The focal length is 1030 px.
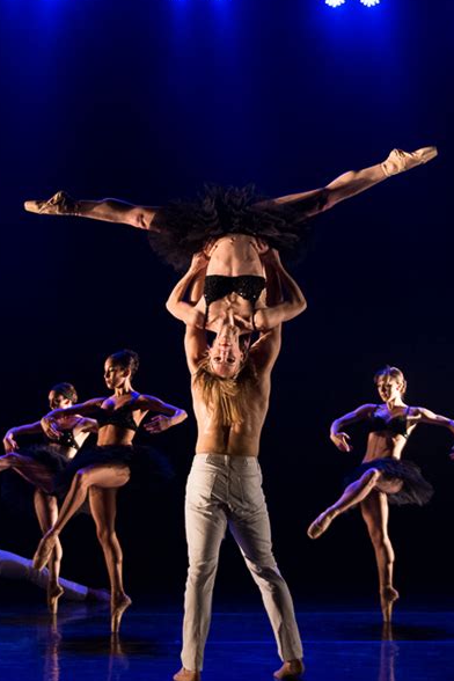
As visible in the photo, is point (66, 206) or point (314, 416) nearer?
point (66, 206)

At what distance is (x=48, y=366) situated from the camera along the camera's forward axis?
8722 mm

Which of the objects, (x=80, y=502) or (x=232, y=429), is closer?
(x=232, y=429)

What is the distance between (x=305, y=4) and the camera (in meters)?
8.52

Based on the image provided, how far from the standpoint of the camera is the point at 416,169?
29.3ft

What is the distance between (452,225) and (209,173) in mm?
2154

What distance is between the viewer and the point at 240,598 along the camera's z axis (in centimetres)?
779

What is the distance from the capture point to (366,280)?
8914mm

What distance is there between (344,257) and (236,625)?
3773 mm

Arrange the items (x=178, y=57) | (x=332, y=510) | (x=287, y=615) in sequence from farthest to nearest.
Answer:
(x=178, y=57) → (x=332, y=510) → (x=287, y=615)

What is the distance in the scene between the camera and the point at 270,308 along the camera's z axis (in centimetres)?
431

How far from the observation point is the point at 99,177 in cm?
858

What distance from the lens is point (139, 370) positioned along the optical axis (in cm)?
888

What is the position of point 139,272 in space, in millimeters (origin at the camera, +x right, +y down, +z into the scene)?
(-750, -581, 8806)

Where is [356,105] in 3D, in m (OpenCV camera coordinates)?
(1.10, -1.99, 8.72)

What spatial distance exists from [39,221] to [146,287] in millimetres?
1056

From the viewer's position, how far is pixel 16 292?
28.2ft

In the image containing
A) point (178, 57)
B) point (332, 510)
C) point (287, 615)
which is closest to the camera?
point (287, 615)

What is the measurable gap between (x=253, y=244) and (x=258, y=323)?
361 mm

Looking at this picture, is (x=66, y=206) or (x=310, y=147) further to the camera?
(x=310, y=147)

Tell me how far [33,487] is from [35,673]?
311cm

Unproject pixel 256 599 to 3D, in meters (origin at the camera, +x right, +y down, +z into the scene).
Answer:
(0.22, 1.93, 7.72)

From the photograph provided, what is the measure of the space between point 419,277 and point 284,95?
1952 mm
